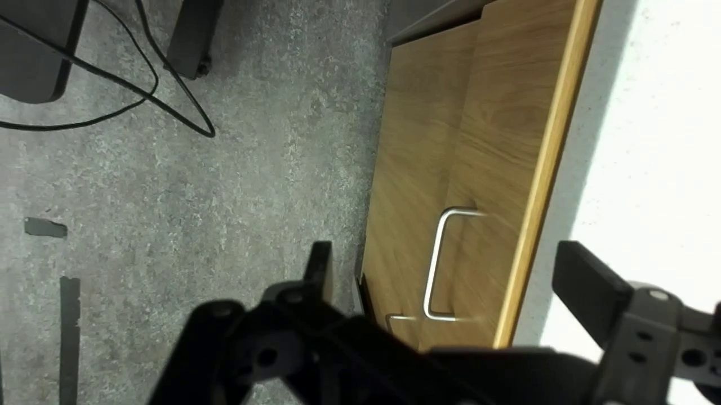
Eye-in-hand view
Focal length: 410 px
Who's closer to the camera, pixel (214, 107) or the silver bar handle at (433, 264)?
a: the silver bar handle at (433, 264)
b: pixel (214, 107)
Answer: a
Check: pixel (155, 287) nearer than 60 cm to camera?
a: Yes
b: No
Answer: b
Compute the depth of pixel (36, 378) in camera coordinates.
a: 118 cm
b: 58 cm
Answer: a
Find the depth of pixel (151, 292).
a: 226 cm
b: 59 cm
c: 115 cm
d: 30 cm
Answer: c
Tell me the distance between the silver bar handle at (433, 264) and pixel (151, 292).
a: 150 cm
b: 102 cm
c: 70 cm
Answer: b
